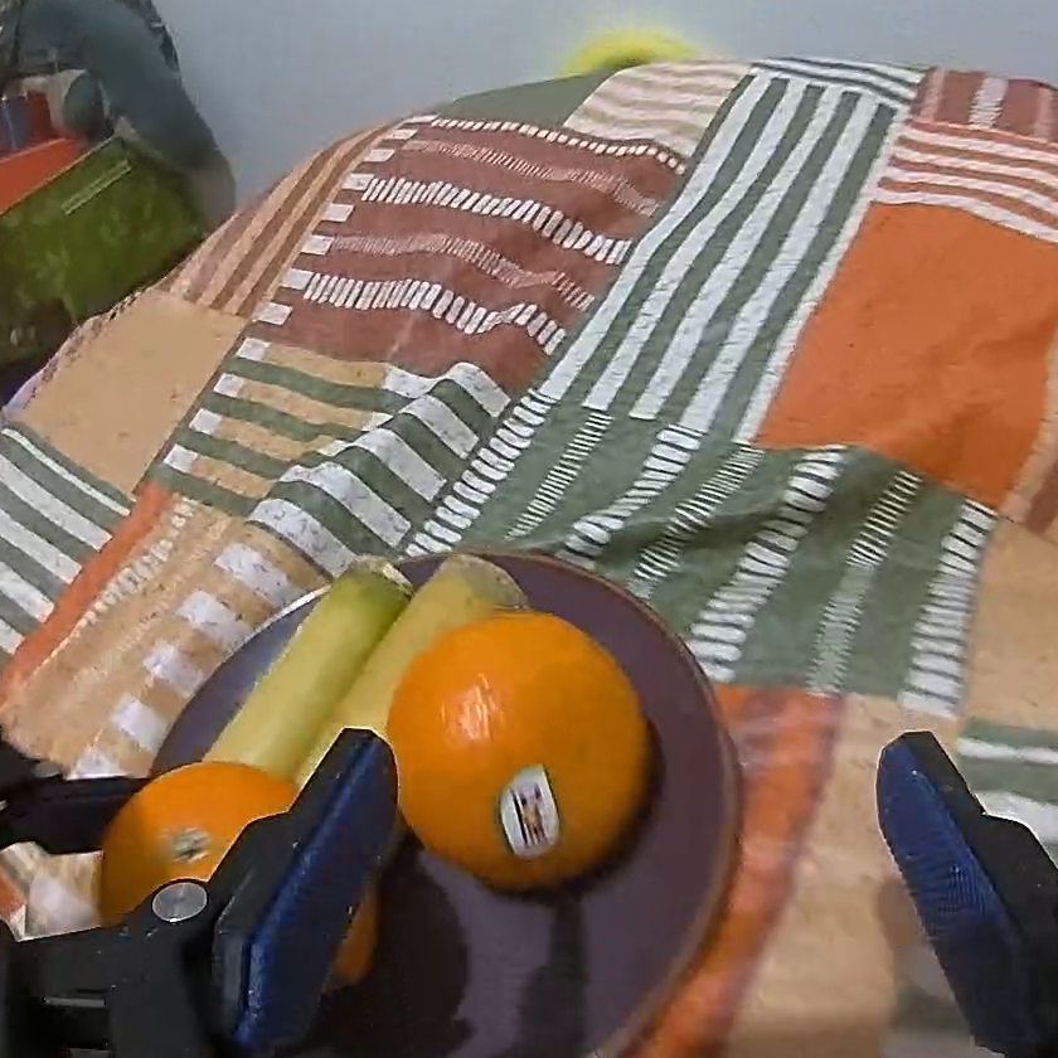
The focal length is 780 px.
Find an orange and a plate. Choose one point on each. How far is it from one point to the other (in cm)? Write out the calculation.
Orange: pixel (518, 729), depth ≈ 16.9 cm
Plate: pixel (490, 996), depth ≈ 17.0 cm
Difference across the image ≈ 7.3 cm
Depth difference = 17.0 − 16.9 = 0.1 cm
Total distance = √(difference across the image² + depth difference²) = √(7.3² + 0.1²) = 7.3 cm
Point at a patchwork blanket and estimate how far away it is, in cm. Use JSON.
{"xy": [868, 365], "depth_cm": 30.6}
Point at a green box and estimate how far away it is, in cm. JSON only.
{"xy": [112, 223], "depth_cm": 114.8}
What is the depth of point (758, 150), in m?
0.407
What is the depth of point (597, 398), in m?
0.339
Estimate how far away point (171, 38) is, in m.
1.072
